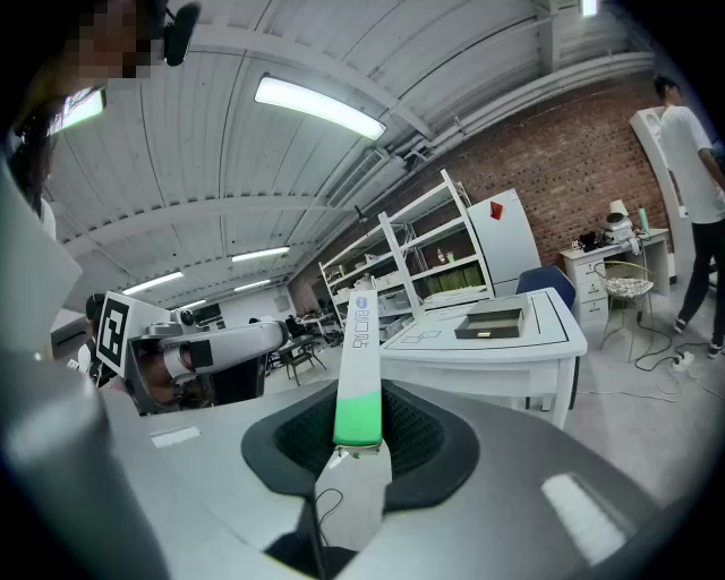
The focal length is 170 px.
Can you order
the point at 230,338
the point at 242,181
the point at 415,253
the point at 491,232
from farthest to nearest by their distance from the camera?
the point at 415,253
the point at 242,181
the point at 491,232
the point at 230,338

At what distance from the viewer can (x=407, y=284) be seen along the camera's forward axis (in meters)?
2.277

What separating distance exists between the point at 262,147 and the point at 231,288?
182.41 inches

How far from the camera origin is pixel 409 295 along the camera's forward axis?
2.291 meters

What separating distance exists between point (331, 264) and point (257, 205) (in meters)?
1.815

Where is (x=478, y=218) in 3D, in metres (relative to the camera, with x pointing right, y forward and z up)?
(1.188, 1.482, 0.782)

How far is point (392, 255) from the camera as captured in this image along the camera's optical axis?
2372mm

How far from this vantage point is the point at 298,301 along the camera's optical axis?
5.809m

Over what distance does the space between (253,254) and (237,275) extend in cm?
231.2

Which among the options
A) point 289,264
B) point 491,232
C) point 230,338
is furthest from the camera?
point 289,264

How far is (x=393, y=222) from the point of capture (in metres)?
2.326

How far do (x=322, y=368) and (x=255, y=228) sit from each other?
9.611ft

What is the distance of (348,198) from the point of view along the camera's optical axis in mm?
2637

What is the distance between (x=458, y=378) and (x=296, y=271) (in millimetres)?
5689

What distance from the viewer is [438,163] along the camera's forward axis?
2.045 meters

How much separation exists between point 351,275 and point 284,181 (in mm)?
1869

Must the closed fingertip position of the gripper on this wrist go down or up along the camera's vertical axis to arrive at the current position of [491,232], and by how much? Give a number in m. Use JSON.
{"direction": "up", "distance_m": 0.673}

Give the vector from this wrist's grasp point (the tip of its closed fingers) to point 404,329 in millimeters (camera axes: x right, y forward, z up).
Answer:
(257, 886, -156)

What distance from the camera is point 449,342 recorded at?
0.619m

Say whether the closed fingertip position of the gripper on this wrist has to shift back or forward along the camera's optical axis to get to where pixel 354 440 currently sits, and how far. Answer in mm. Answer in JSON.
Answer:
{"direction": "back", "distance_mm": 32}

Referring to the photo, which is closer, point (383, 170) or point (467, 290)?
point (467, 290)

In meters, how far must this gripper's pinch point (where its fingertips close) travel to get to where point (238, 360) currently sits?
0.095

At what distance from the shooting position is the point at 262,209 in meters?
2.145

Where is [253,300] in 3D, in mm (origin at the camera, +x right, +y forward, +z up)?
(-3593, 5047, -221)

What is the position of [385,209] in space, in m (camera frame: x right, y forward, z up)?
(0.416, 2.933, 1.559)

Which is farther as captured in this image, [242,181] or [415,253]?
[415,253]

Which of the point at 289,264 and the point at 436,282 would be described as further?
the point at 289,264
